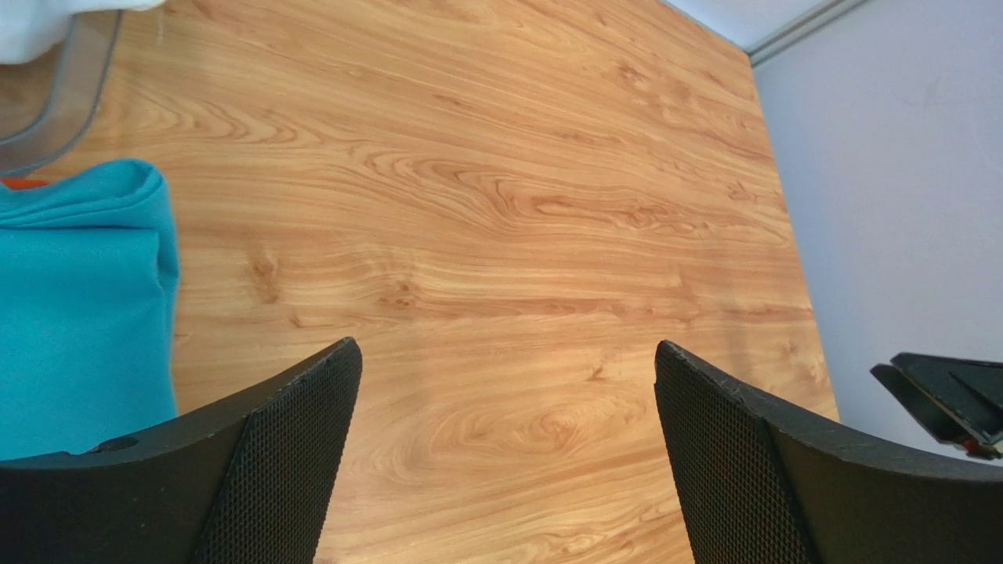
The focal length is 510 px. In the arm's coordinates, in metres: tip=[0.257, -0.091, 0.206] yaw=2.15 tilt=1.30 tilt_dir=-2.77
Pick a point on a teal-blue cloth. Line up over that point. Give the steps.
Teal-blue cloth: pixel (88, 236)
Spot straight below the gripper: (307, 410)
Offset right in the image ≈ -0.112 m
Offset up in the image ≈ 0.047 m
Image right, in the arm's axes = (cos(yaw), sin(yaw)) = (cos(2.15), sin(2.15)) = (-0.547, 0.837)
Image up, in the arm's axes = (-sin(yaw), cos(yaw)) = (-0.837, -0.547)
Move = offset right · image right + offset up · image up = -0.112 · (-0.547, 0.837) + 0.047 · (-0.837, -0.547) = (0.022, -0.119) m
Goal = tip + move = (0.257, -0.091) + (0.022, -0.119) = (0.279, -0.210) m
Length of the move = √(0.022² + (-0.119)²) = 0.121 m
Lined up before moving (within 0.02 m)? 0.121 ≥ 0.02, so no
